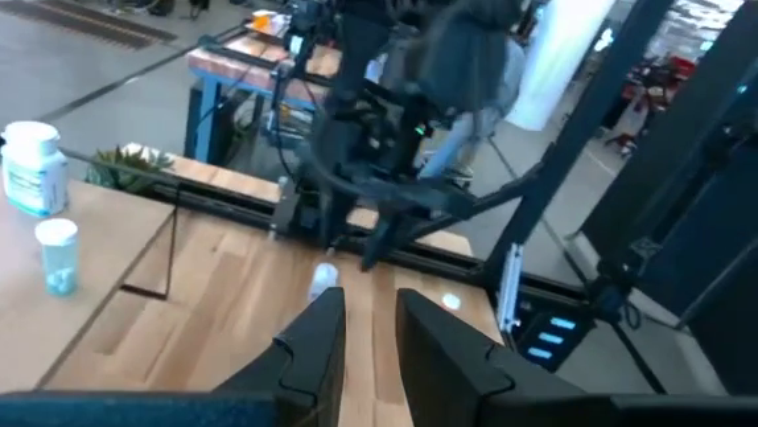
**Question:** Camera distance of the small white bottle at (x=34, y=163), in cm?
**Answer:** Approx. 39.5cm.

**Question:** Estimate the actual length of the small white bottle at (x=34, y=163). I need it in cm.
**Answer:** Approx. 9.0cm.

